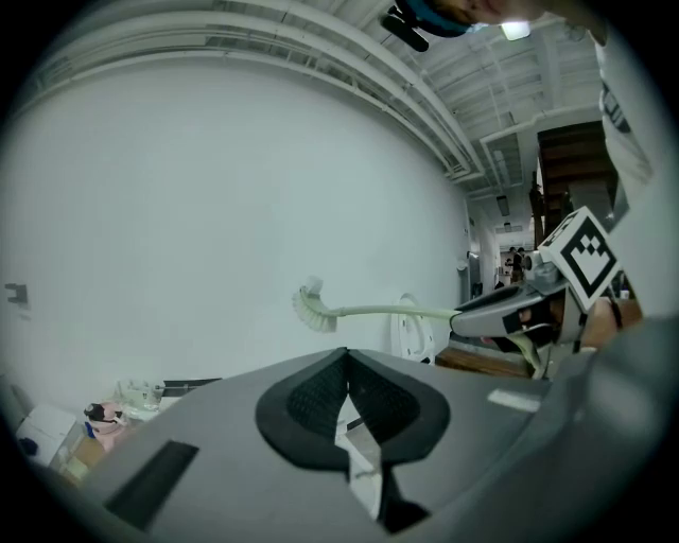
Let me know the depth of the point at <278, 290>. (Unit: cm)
70.7 cm

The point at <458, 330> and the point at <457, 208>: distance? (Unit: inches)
104.7 in

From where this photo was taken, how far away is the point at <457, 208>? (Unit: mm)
2010 mm

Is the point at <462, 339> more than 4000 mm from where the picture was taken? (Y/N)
N

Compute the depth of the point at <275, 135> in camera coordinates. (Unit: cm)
68.2 cm

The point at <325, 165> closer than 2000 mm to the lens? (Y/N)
Y

